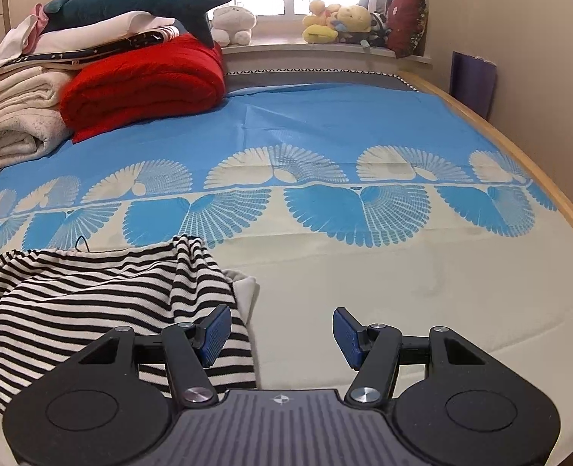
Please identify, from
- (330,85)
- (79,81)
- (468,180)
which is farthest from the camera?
(330,85)

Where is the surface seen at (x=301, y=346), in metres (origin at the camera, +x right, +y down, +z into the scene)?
(0.017, 0.120, 0.286)

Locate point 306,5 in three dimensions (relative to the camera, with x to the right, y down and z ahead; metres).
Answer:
(0.153, -1.650, 1.565)

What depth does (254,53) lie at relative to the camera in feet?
3.58

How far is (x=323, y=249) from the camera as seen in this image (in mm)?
387

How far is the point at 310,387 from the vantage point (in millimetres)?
252

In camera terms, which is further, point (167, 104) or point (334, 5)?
point (334, 5)

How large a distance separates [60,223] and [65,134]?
582 millimetres

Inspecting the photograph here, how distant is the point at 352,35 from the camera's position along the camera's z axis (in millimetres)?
1116

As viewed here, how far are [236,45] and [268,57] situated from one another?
170 mm

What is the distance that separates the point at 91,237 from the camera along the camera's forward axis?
41.5 cm

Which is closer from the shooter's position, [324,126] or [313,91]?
[324,126]

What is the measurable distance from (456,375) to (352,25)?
1473mm

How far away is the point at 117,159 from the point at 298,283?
59.6 cm

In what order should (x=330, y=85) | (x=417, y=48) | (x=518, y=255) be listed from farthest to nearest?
1. (x=417, y=48)
2. (x=330, y=85)
3. (x=518, y=255)

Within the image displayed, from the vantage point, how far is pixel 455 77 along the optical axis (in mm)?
953

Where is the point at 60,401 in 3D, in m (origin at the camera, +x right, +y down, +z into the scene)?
(-0.052, 0.038, 0.041)

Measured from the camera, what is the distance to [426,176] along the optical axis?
523 millimetres

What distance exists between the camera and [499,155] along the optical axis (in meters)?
0.59

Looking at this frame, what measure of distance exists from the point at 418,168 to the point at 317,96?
48.5 cm

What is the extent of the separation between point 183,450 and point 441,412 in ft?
0.17

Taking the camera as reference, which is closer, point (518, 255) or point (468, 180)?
point (518, 255)

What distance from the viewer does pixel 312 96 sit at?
0.87 m
